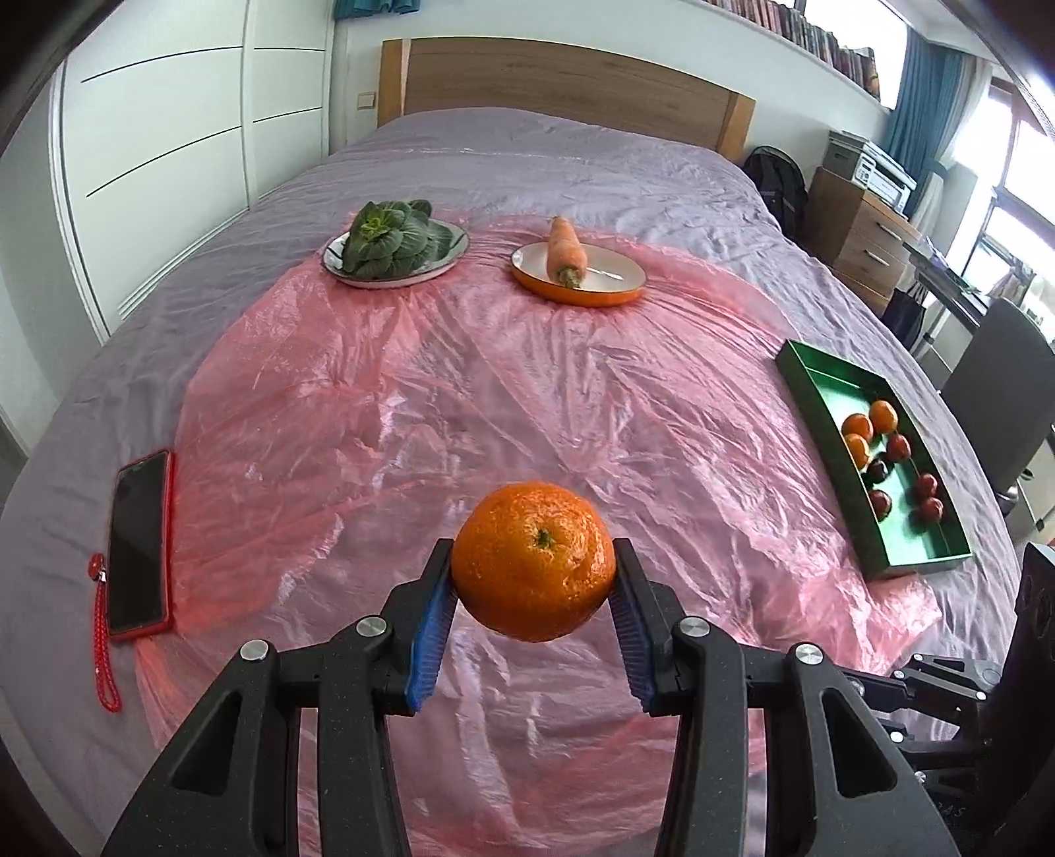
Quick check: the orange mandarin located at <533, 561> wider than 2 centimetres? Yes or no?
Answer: yes
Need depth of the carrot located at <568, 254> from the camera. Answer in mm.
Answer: 423 millimetres
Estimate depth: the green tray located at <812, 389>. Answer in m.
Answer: 0.359 metres
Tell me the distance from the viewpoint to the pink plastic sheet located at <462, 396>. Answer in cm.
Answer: 30.8 centimetres
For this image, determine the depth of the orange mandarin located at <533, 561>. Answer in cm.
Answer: 9.4 centimetres
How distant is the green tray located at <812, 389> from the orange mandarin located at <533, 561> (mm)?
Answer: 413 millimetres
